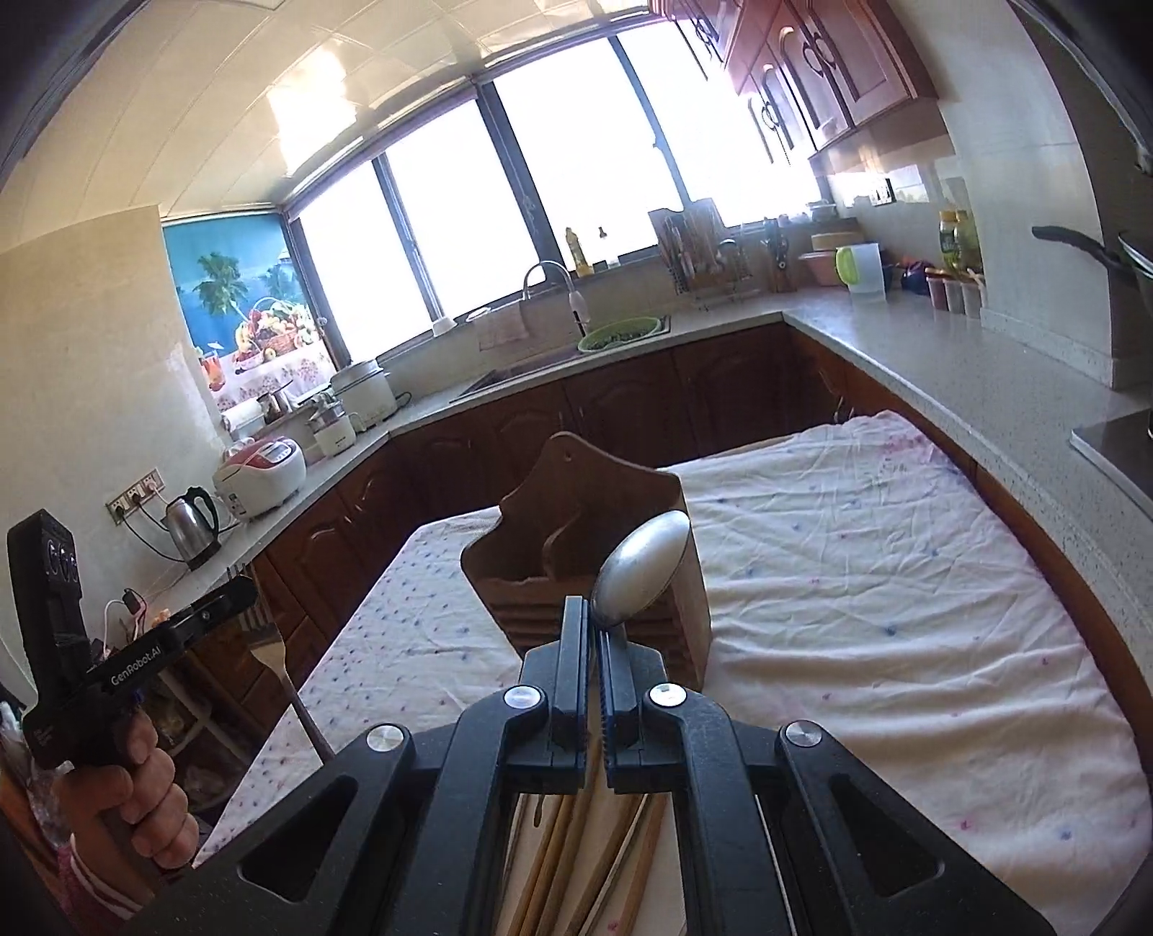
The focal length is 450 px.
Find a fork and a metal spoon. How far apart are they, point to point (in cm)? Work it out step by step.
Fork: pixel (258, 628), depth ≈ 19.3 cm
Metal spoon: pixel (638, 570), depth ≈ 11.3 cm
Gap in the image plane ≈ 20.8 cm
Depth gap = 19.3 − 11.3 = 8.0 cm
Distance = √(gap in the image plane² + depth gap²) = √(20.8² + 8.0²) = 22.3 cm
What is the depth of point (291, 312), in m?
1.845
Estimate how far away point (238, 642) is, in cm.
81.9
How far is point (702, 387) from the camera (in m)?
1.275
